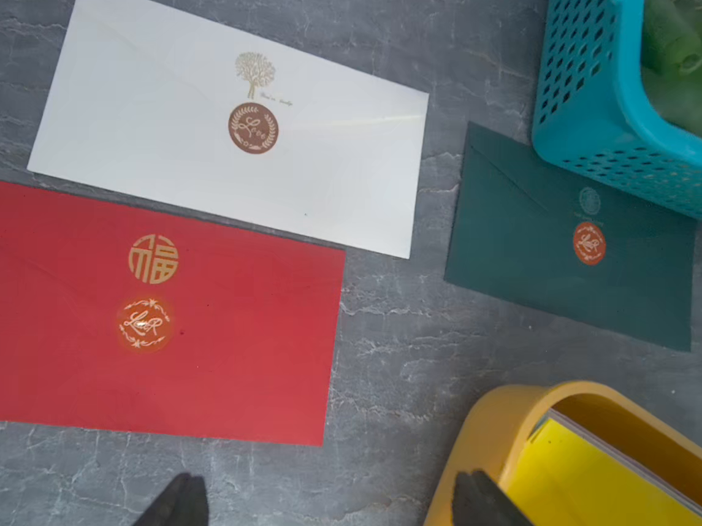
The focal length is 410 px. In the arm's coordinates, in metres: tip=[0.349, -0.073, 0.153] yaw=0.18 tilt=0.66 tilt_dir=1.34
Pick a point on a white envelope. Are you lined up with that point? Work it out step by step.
White envelope: pixel (227, 119)
Going straight down, the gripper lands at: (253, 383)
Offset right in the image ≈ -0.017 m
Offset up in the image ≈ 0.144 m
Image right, in the arm's axes = (cos(yaw), sin(yaw)) = (cos(0.18), sin(0.18)) = (0.984, 0.179)
Image up, in the arm's axes = (-sin(yaw), cos(yaw)) = (-0.179, 0.984)
Move = offset right × image right + offset up × image up = -0.017 × (0.984, 0.179) + 0.144 × (-0.179, 0.984) = (-0.043, 0.139) m
New position = tip + move = (0.349, -0.073) + (-0.043, 0.139) = (0.306, 0.066) m
Length of the move = √((-0.043)² + 0.139²) = 0.145 m
Lined up (within 0.02 m)? 0.145 ≥ 0.02, so no
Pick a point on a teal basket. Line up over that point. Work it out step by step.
Teal basket: pixel (591, 95)
Going straight down, the gripper lands at: (253, 383)
Offset right in the image ≈ 0.177 m
Offset up in the image ≈ 0.150 m
Image right, in the arm's axes = (cos(yaw), sin(yaw)) = (cos(0.18), sin(0.18)) = (0.984, 0.179)
Image up, in the arm's axes = (-sin(yaw), cos(yaw)) = (-0.179, 0.984)
Move = offset right × image right + offset up × image up = 0.177 × (0.984, 0.179) + 0.150 × (-0.179, 0.984) = (0.147, 0.179) m
New position = tip + move = (0.349, -0.073) + (0.147, 0.179) = (0.496, 0.106) m
Length of the move = √(0.147² + 0.179²) = 0.232 m
Lined up before moving (within 0.02 m)? 0.232 ≥ 0.02, so no
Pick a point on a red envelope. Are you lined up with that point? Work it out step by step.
Red envelope: pixel (105, 312)
Going straight down, the gripper lands at: (253, 383)
Offset right in the image ≈ -0.078 m
Offset up in the image ≈ 0.037 m
Image right, in the arm's axes = (cos(yaw), sin(yaw)) = (cos(0.18), sin(0.18)) = (0.984, 0.179)
Image up, in the arm's axes = (-sin(yaw), cos(yaw)) = (-0.179, 0.984)
Move = offset right × image right + offset up × image up = -0.078 × (0.984, 0.179) + 0.037 × (-0.179, 0.984) = (-0.083, 0.022) m
New position = tip + move = (0.349, -0.073) + (-0.083, 0.022) = (0.266, -0.051) m
Length of the move = √((-0.083)² + 0.022²) = 0.086 m
Lined up (within 0.02 m)? 0.086 ≥ 0.02, so no
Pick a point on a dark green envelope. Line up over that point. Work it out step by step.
Dark green envelope: pixel (572, 241)
Going straight down, the gripper lands at: (253, 383)
Offset right in the image ≈ 0.232 m
Offset up in the image ≈ 0.084 m
Image right, in the arm's axes = (cos(yaw), sin(yaw)) = (cos(0.18), sin(0.18)) = (0.984, 0.179)
Image up, in the arm's axes = (-sin(yaw), cos(yaw)) = (-0.179, 0.984)
Move = offset right × image right + offset up × image up = 0.232 × (0.984, 0.179) + 0.084 × (-0.179, 0.984) = (0.213, 0.124) m
New position = tip + move = (0.349, -0.073) + (0.213, 0.124) = (0.562, 0.051) m
Length of the move = √(0.213² + 0.124²) = 0.246 m
Lined up before moving (within 0.02 m)? 0.246 ≥ 0.02, so no
